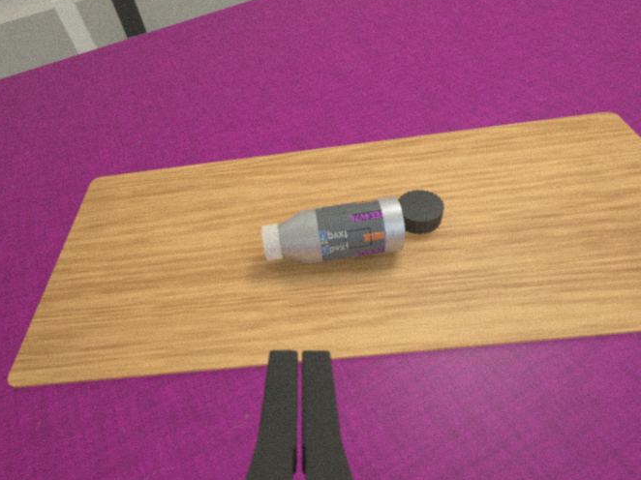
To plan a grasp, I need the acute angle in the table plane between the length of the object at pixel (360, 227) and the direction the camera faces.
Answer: ~87°.
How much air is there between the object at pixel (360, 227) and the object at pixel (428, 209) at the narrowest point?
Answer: ~0.6 centimeters.
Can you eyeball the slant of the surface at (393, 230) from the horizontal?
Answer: ~57°.
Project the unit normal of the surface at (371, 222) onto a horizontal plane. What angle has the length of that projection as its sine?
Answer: ~32°.
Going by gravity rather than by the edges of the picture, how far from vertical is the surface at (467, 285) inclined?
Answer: ~90°.
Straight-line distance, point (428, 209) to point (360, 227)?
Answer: ~7.6 centimeters.
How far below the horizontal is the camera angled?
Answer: ~48°.
